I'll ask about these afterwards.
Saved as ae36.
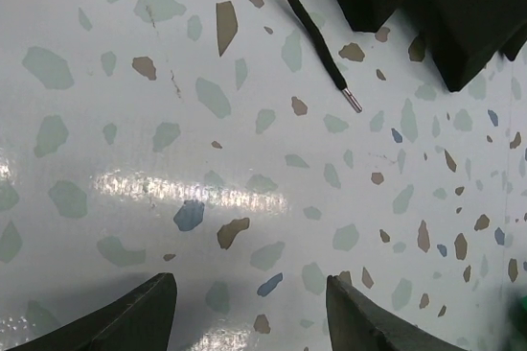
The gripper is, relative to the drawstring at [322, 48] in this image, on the left.
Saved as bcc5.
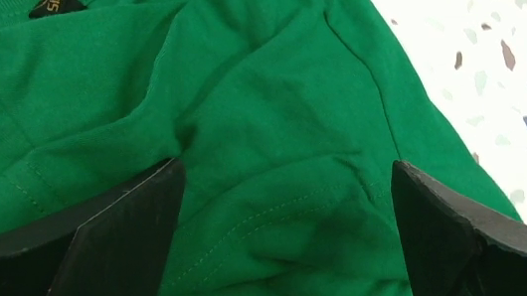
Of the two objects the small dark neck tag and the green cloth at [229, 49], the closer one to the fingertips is the green cloth.
